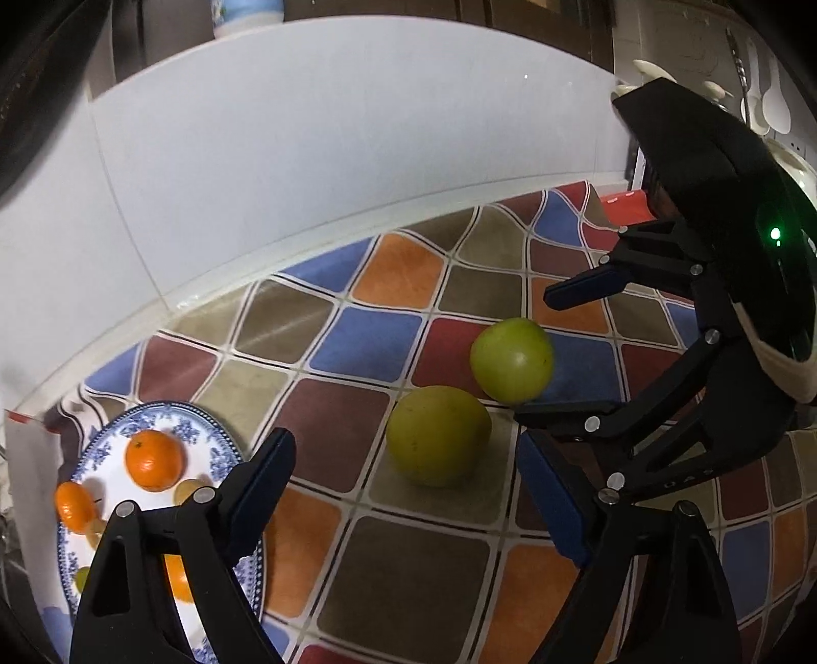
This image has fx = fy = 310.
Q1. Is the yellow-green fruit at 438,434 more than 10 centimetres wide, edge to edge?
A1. nope

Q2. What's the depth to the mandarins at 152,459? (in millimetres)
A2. around 135 millimetres

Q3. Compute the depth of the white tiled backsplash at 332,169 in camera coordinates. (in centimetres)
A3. around 22.4 centimetres

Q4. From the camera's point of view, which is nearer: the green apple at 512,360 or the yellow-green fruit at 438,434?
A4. the yellow-green fruit

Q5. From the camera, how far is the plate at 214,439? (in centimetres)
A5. around 16.5 centimetres

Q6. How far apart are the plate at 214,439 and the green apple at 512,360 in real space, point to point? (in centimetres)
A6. around 18.2 centimetres

